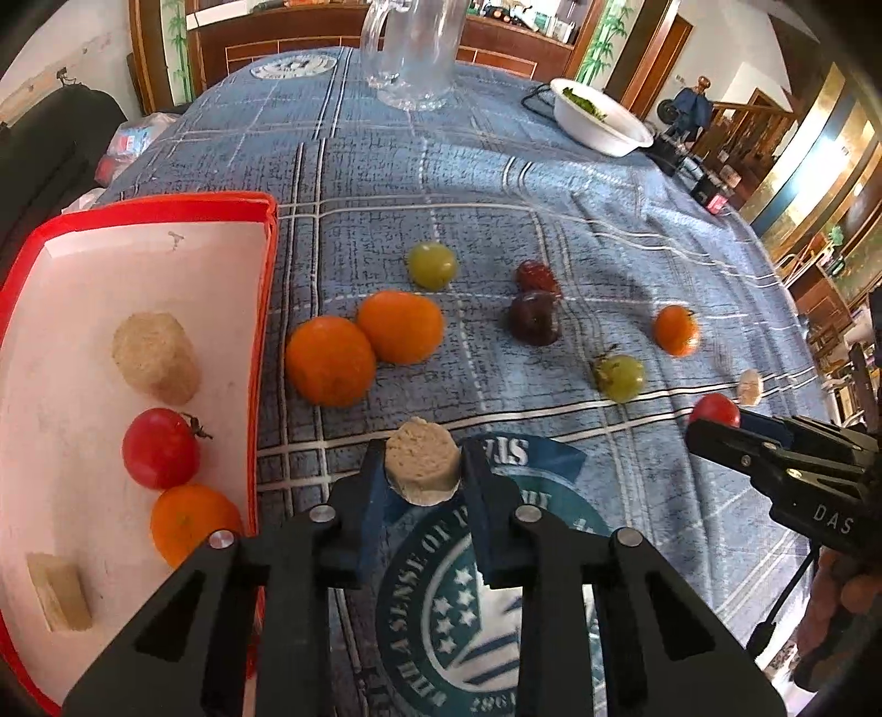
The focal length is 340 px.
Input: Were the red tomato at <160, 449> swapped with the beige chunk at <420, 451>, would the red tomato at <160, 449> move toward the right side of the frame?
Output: yes
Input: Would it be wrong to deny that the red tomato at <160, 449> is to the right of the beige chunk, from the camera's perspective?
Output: no
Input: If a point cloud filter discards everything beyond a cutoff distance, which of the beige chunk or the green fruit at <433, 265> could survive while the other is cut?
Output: the beige chunk
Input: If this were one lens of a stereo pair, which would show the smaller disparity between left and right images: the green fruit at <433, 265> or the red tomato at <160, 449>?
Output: the green fruit
